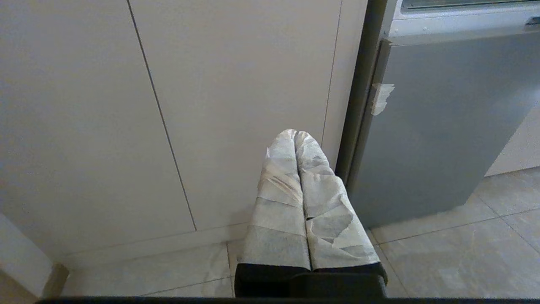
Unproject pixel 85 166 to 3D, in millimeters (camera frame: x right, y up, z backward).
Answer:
(-485, -32, -735)

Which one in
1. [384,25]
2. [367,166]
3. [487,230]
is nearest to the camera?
[384,25]

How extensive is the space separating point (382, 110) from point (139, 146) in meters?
0.655

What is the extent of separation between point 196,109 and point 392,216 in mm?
891

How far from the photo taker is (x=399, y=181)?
963mm

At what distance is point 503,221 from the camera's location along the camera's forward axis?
1.196m

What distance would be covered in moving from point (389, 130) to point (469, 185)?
62.1 centimetres

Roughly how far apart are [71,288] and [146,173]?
58.1cm

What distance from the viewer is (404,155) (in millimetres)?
867

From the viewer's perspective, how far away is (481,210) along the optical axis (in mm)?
1226

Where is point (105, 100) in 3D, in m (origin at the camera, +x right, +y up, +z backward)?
(-0.373, 0.125, -0.635)

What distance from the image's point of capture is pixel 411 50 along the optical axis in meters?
0.627

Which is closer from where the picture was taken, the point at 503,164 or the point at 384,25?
the point at 384,25

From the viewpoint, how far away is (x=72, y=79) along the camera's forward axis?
591 millimetres

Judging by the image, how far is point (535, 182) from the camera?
1.317 meters

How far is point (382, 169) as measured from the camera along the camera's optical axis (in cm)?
89.1

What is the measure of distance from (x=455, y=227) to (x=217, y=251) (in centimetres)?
100.7

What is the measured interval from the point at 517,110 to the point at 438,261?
2.009 ft

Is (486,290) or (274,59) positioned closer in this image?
(274,59)

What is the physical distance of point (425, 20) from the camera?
0.653 meters

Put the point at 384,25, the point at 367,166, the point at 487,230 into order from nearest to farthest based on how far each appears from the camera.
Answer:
the point at 384,25 < the point at 367,166 < the point at 487,230

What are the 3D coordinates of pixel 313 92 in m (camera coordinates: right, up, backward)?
(0.126, 0.174, -0.766)
